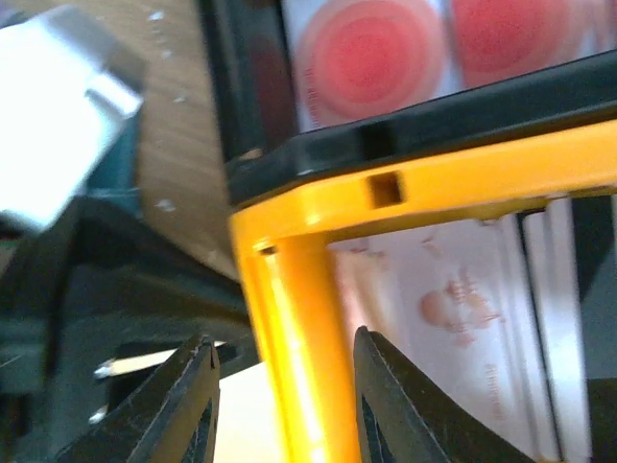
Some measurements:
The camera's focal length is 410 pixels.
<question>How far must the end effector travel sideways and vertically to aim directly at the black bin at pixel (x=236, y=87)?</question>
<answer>1.5 cm to the left and 5.1 cm up.</answer>
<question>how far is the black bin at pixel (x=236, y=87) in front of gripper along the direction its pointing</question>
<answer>5.8 cm.</answer>
